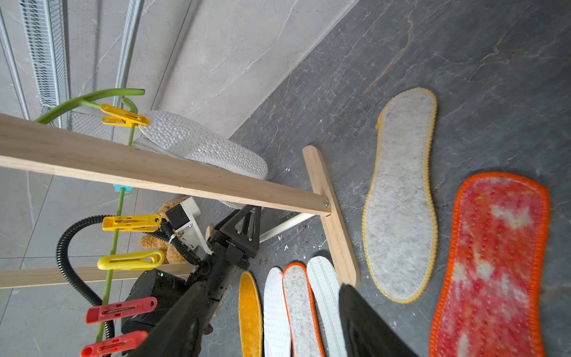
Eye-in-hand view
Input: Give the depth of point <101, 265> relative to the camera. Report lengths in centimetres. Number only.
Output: 19.2
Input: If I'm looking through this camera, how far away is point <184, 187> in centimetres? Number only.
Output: 16.9
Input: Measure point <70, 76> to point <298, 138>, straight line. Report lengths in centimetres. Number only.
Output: 52.0
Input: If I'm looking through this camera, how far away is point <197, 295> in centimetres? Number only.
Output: 8.4
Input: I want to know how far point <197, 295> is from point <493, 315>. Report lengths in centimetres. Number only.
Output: 24.3
